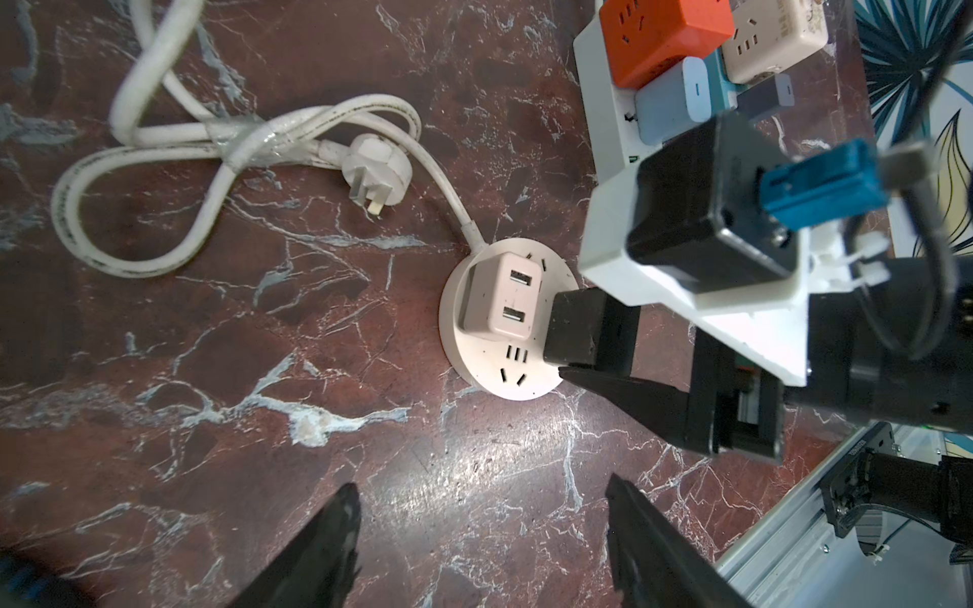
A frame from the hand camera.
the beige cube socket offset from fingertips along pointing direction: 29.5 centimetres
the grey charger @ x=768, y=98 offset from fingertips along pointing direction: 30.6 centimetres
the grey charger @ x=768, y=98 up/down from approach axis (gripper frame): up by 10.5 centimetres
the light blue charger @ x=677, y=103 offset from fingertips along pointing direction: 22.0 centimetres
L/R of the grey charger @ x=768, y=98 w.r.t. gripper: right
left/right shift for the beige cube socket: right by 25.1 centimetres
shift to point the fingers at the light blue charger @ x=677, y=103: right by 14.0 centimetres, up by 9.8 centimetres
